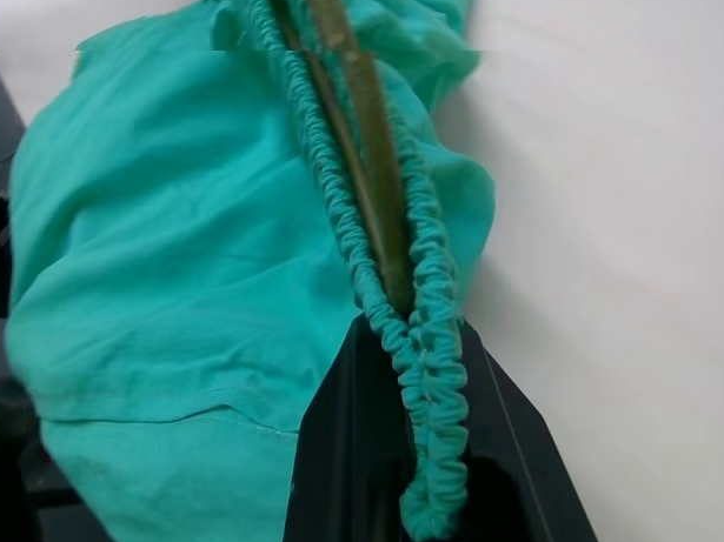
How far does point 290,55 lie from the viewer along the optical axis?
0.316ft

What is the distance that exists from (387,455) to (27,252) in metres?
0.157

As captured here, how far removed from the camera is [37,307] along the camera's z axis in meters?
0.140

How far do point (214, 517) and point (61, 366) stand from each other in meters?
0.063

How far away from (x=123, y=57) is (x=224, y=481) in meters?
0.158

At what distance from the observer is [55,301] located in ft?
0.455

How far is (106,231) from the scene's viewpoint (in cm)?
14.9

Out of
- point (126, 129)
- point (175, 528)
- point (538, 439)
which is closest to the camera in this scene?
point (538, 439)

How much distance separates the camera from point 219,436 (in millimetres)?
112

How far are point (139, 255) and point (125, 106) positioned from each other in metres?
0.059

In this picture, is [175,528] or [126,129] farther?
[126,129]

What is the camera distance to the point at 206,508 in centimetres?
11.0

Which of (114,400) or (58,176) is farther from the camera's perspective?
(58,176)

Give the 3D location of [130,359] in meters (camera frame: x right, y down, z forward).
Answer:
(-0.064, 0.024, 0.125)

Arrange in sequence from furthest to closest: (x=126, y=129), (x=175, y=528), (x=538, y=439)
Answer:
(x=126, y=129) > (x=175, y=528) > (x=538, y=439)

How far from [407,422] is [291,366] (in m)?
0.060

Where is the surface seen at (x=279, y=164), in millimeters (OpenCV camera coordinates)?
(-25, -33, 143)

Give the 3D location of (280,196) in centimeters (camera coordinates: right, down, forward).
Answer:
(-2.4, -2.2, 13.9)

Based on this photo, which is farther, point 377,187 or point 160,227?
point 160,227

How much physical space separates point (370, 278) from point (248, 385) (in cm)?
6.1

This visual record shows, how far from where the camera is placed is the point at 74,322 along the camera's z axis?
13.5 cm

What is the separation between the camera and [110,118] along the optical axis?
16.0 cm

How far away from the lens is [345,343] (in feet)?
0.223
